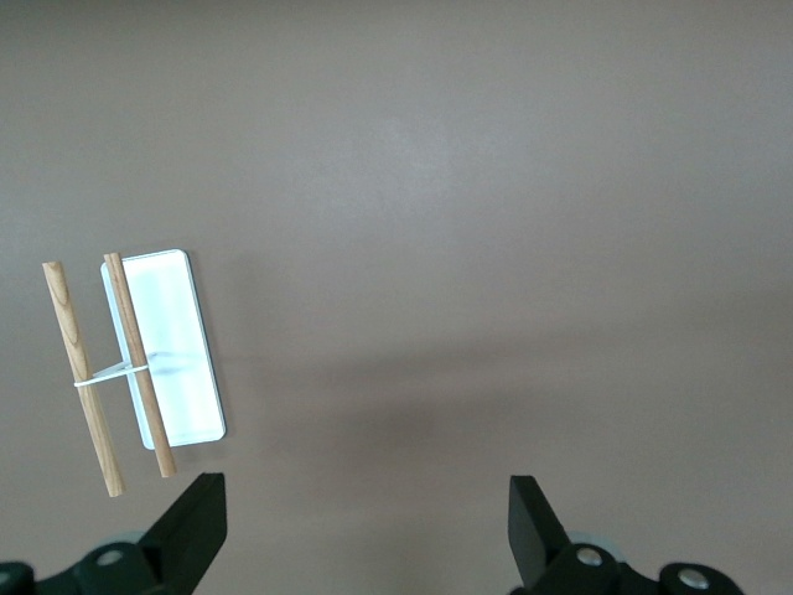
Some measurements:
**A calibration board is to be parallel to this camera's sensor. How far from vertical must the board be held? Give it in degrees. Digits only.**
82

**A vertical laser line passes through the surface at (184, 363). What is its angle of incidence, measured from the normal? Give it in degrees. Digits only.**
1

